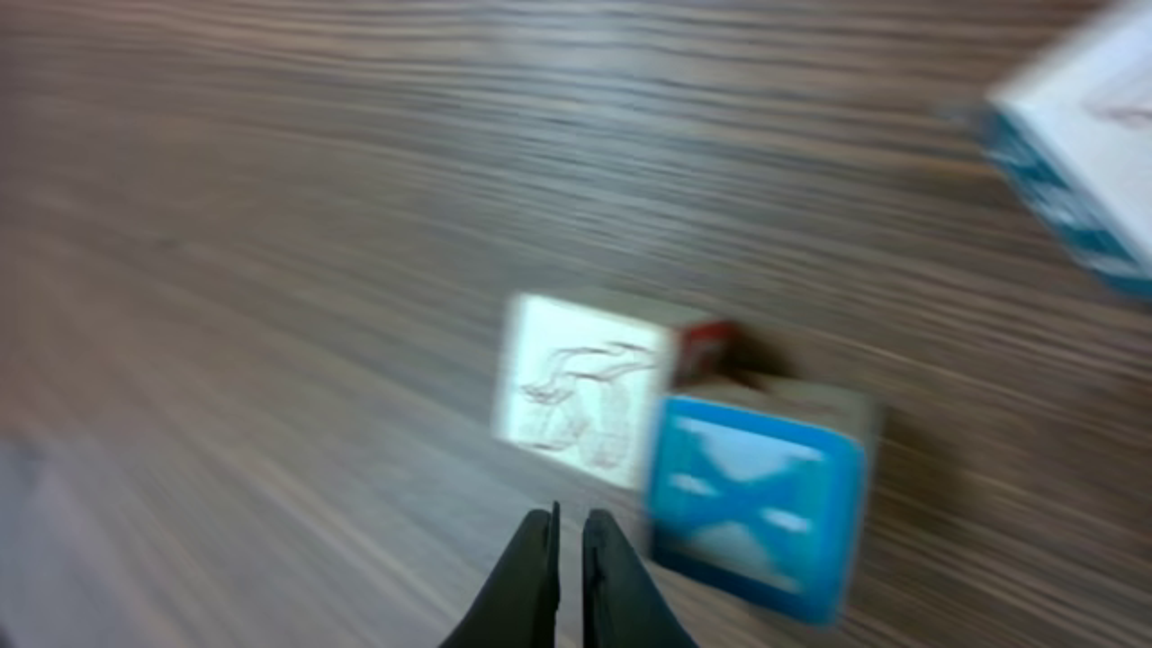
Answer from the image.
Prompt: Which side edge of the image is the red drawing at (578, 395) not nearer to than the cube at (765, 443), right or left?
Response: Right

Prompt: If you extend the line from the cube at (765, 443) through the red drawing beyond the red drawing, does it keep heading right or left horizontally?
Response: Left

